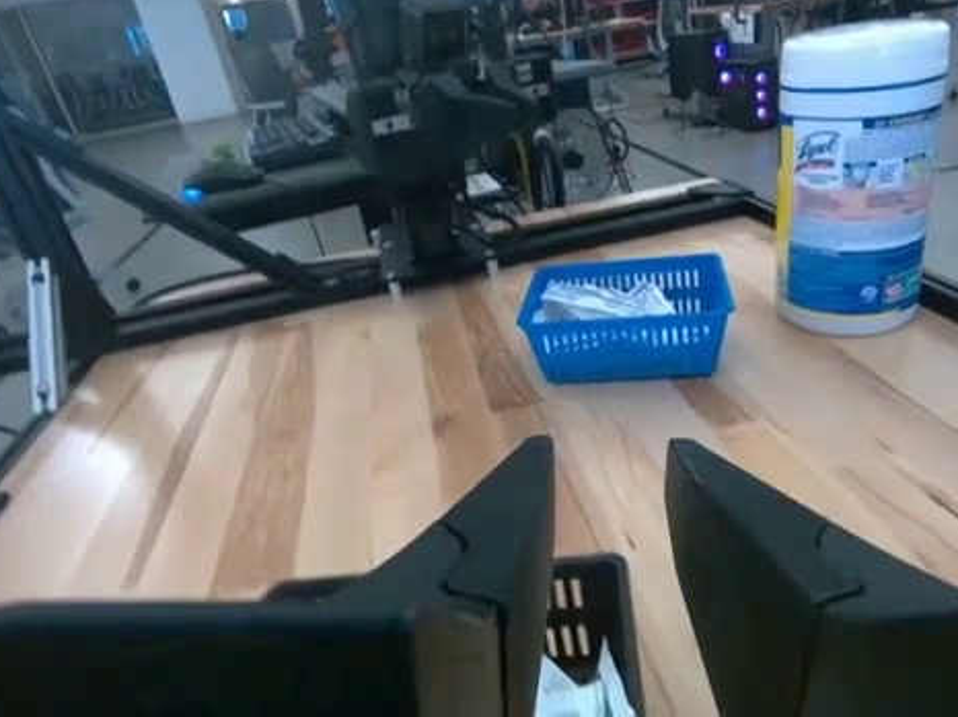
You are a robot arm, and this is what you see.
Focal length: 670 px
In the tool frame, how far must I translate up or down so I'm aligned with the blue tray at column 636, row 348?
down: 10.7 centimeters
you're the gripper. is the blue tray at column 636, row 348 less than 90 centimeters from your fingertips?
yes
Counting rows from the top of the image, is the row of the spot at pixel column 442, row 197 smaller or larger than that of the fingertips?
smaller
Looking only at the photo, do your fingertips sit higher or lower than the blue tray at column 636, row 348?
lower
